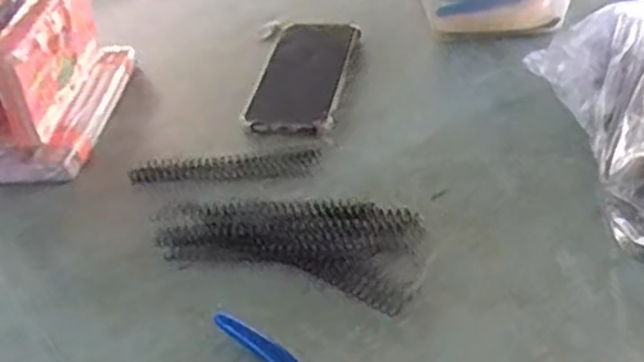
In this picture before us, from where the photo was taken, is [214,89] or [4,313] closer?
[4,313]

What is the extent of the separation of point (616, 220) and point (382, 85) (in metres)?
0.29

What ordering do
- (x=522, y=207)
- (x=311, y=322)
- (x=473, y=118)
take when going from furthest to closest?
(x=473, y=118), (x=522, y=207), (x=311, y=322)

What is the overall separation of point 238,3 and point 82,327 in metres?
0.48

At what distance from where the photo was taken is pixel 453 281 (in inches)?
21.47

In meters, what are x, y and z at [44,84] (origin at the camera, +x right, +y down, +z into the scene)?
(-0.248, -0.087, 0.730)

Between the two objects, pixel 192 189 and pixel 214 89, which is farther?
pixel 214 89

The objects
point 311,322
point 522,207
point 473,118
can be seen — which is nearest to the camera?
point 311,322

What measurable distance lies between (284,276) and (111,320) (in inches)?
4.89

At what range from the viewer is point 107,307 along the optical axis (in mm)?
571

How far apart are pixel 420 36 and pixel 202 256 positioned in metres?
0.36

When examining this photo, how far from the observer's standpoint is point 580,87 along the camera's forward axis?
68.3cm

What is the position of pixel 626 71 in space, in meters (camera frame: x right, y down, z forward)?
(0.250, -0.090, 0.640)

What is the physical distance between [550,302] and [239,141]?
0.32 m

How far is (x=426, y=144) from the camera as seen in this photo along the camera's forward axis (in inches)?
26.82

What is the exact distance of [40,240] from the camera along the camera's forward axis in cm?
66.6

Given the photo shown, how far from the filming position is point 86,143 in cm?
73.5

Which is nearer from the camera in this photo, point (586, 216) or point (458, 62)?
point (586, 216)

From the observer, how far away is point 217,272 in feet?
1.93

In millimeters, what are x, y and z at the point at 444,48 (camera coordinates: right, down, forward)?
(124, -135, 802)

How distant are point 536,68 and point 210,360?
1.281 ft

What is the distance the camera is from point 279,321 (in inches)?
21.36

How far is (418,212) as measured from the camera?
609 millimetres
